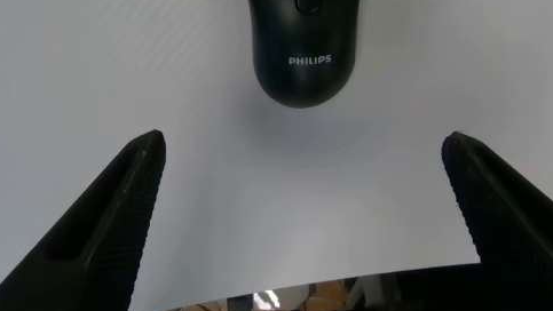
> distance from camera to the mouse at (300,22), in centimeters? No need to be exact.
About 17 cm
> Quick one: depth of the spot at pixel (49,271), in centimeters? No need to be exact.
About 7 cm
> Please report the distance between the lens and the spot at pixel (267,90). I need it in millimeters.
About 205 mm
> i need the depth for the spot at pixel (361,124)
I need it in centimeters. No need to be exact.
About 24 cm
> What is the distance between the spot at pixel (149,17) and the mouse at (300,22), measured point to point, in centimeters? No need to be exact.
About 9 cm
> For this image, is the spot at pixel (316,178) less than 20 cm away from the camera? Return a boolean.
False
